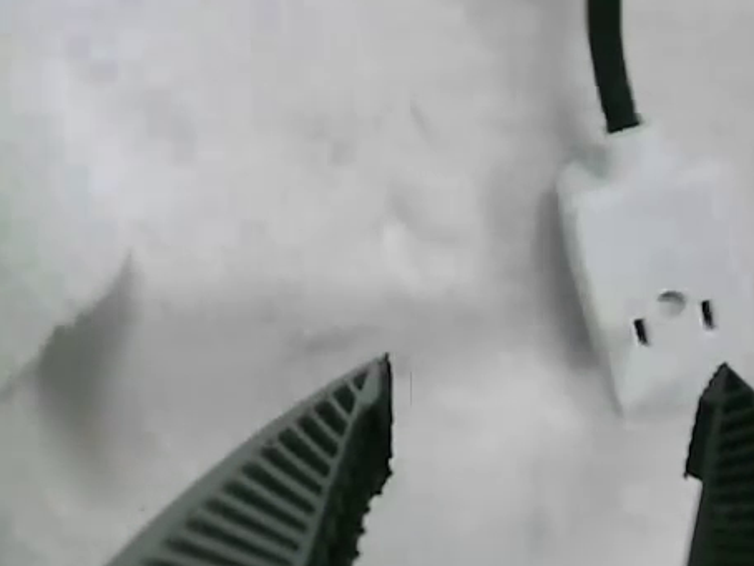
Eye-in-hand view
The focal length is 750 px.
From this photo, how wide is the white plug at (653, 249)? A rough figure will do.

about 3 cm

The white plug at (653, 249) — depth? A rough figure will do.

about 14 cm

